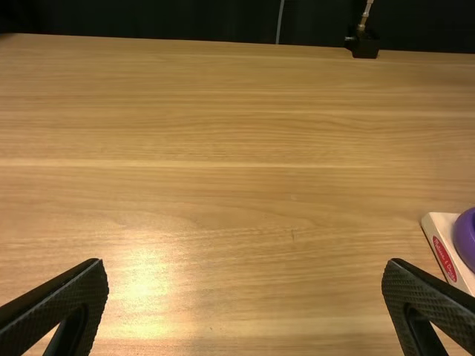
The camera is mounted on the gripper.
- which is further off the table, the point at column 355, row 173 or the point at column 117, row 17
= point at column 117, row 17
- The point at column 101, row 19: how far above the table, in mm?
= 22
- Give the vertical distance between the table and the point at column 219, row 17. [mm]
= 37
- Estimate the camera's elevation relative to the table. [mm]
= 208
